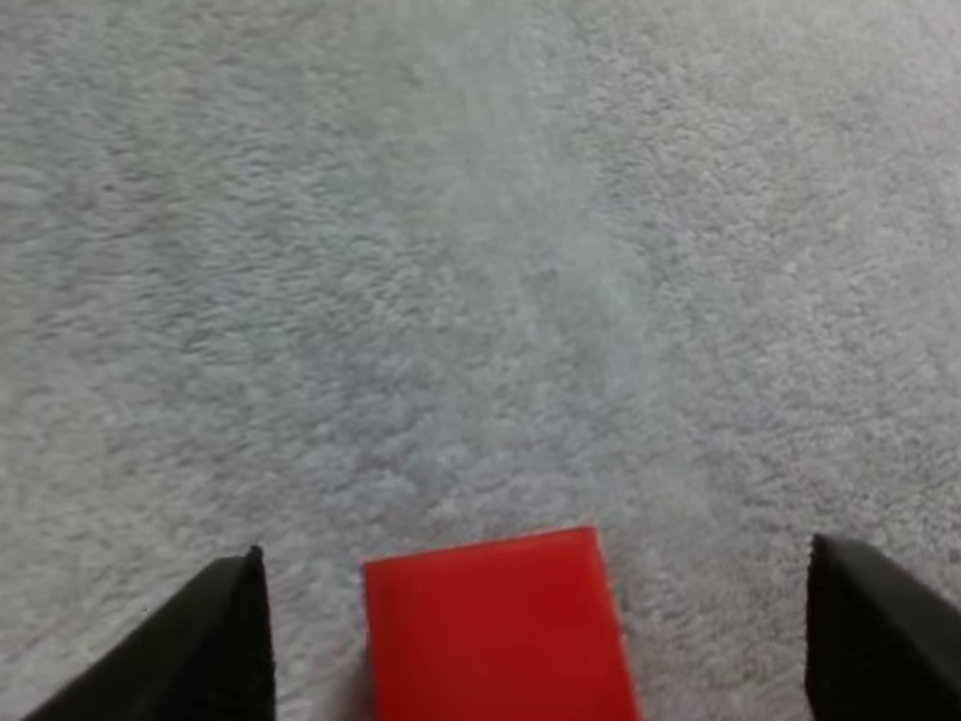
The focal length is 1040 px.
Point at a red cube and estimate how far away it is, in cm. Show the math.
Position in the image: (496, 631)
Endpoints: (369, 649), (616, 623)
Size in pixels = sqrt((616 - 369)^2 + (649 - 623)^2) = 248 px
True size ≈ 3.7 cm
Distance = focal length * true size / size in pixels = 1040 * 3.7 / 248 = 15.5 cm
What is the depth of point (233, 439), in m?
0.214
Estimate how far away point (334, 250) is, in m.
0.240
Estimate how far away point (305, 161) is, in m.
0.253
